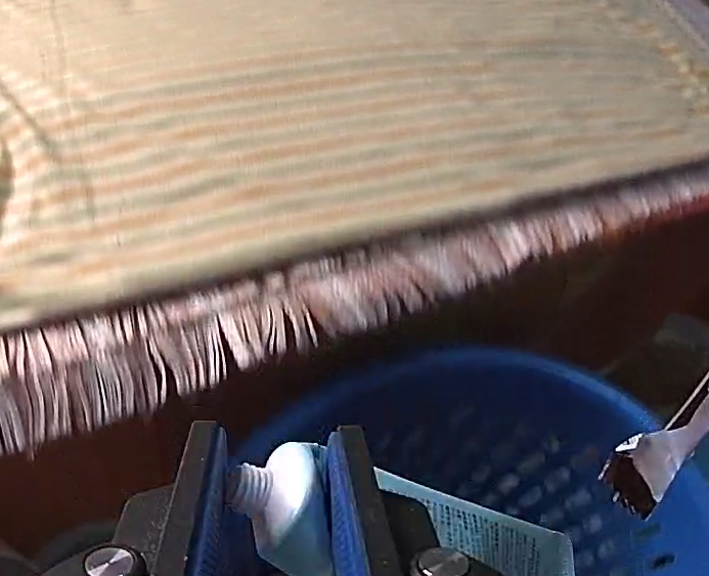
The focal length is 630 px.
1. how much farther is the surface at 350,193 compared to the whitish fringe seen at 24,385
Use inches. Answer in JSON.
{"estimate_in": 2.3}
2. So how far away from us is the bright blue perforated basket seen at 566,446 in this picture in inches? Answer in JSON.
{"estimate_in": 11.8}
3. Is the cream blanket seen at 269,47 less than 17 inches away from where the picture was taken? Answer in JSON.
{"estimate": true}
